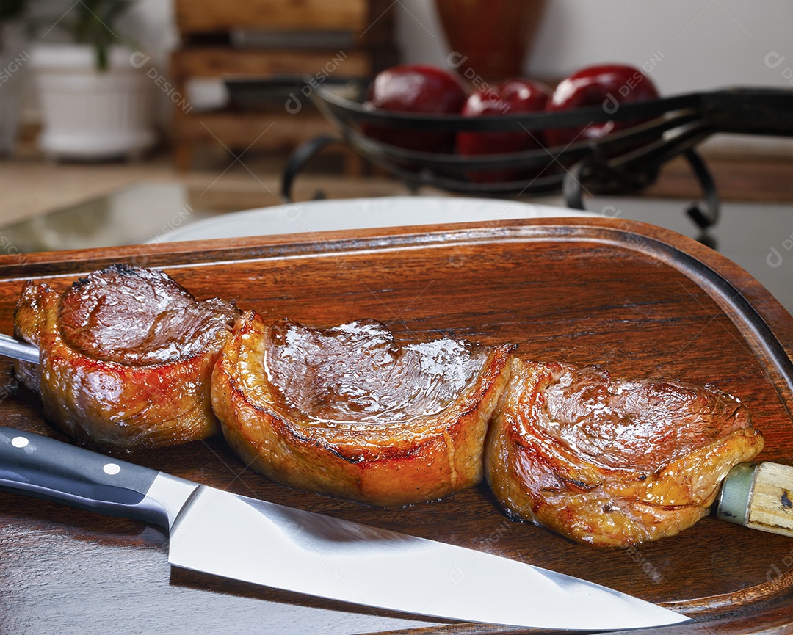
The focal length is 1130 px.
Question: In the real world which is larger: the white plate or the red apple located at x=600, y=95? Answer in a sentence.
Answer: By real-world size, the winner out of the white plate and the red apple located at x=600, y=95 is the white plate.

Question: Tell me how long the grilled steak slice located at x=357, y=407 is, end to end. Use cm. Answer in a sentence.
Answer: The estimated length of the grilled steak slice located at x=357, y=407 is 10.9 centimetres.

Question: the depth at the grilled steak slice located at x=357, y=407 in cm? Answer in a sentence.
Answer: In this image, the depth of the grilled steak slice located at x=357, y=407 is roughly 44.9 centimetres.

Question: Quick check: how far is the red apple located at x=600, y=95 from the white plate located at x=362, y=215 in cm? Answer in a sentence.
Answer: The red apple located at x=600, y=95 and the white plate located at x=362, y=215 sit about 19.8 centimetres from each other.

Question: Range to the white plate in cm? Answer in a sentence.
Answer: The scene depth at the white plate is 62.3 centimetres.

